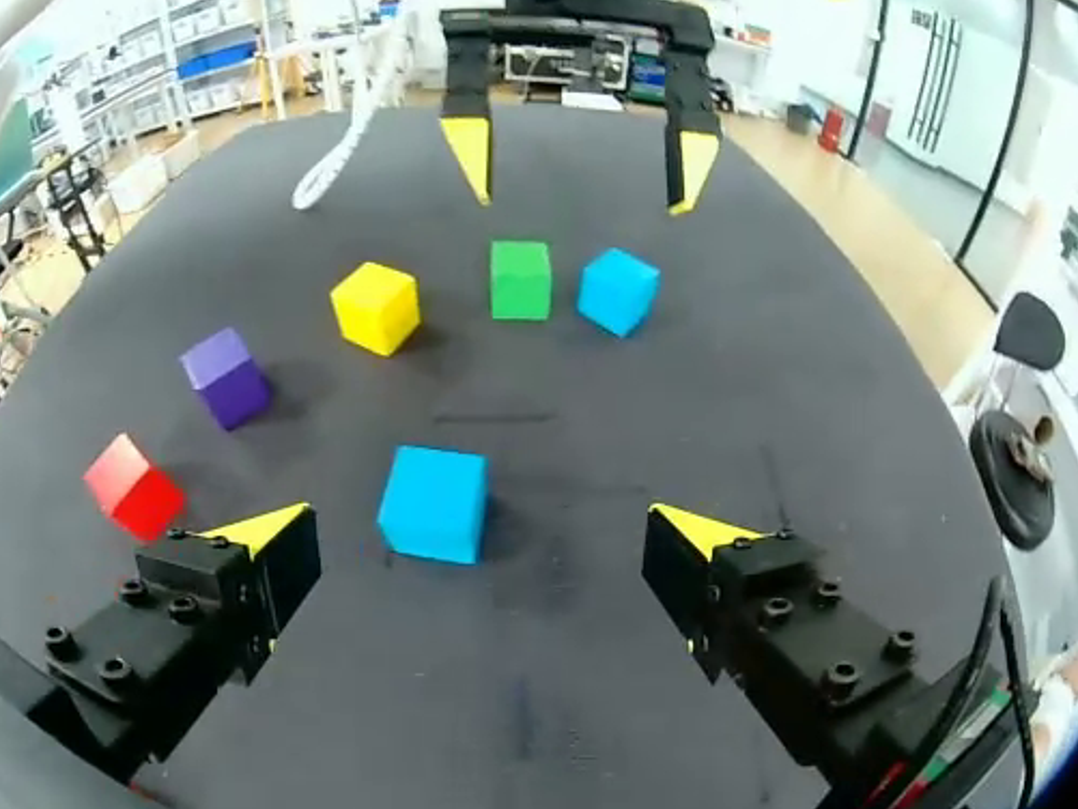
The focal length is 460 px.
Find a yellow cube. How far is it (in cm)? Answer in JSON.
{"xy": [377, 297], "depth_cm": 20.7}
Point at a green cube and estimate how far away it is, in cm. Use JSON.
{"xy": [519, 265], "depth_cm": 22.8}
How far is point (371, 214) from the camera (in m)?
0.322
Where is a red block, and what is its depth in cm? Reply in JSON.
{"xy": [132, 491], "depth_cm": 12.9}
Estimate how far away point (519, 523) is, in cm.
16.2
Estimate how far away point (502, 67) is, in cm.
327.0
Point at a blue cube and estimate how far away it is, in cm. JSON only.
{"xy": [620, 282], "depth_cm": 22.0}
